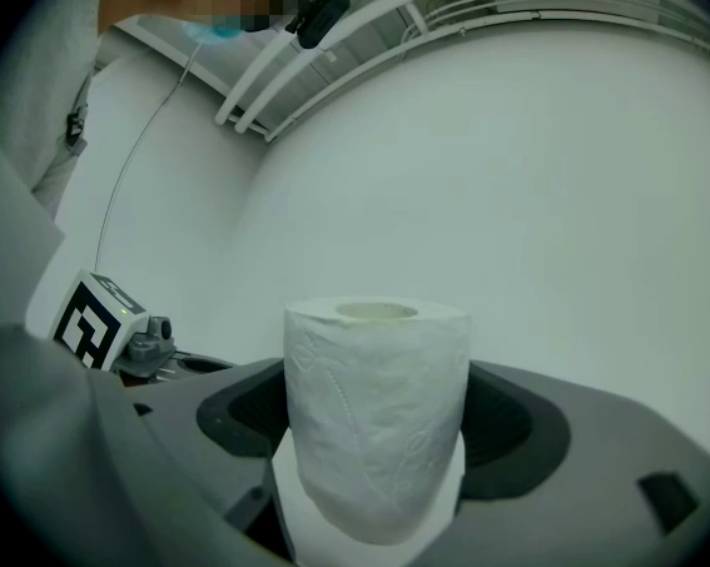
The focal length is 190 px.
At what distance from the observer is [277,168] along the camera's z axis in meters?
1.06

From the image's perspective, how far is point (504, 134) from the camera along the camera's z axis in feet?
0.97

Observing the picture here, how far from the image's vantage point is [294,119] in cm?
109.6

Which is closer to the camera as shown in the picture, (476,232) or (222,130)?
(476,232)

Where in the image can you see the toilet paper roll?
[375, 412]

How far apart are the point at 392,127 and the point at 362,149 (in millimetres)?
137

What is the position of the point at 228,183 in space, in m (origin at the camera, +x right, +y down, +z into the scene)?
(-0.991, -0.755, 1.219)

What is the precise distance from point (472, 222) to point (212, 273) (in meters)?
1.45

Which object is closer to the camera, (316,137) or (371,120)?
(371,120)

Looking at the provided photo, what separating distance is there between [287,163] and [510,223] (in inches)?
46.08

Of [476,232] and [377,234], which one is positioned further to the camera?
[377,234]

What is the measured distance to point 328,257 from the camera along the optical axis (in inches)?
21.22

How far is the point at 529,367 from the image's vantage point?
0.21m

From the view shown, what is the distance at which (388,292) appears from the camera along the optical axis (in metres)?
0.39

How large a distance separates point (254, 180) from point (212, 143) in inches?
18.76

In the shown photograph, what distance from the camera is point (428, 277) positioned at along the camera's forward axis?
345 mm

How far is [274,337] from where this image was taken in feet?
1.97

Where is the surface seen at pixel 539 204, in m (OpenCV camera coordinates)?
(0.332, -0.140, 0.237)
